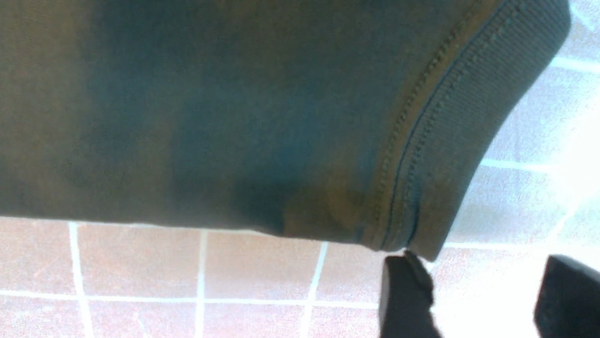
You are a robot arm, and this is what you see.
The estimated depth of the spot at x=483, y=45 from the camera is 13.3 centimetres.
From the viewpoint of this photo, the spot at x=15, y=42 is 13.3 centimetres away.
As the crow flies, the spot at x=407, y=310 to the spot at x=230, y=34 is 9.3 centimetres.
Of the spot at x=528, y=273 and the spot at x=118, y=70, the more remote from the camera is the spot at x=528, y=273.
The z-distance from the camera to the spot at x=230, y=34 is 13.5 centimetres.
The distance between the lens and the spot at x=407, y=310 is 8.6 centimetres.
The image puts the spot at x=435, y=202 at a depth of 15.5 centimetres.
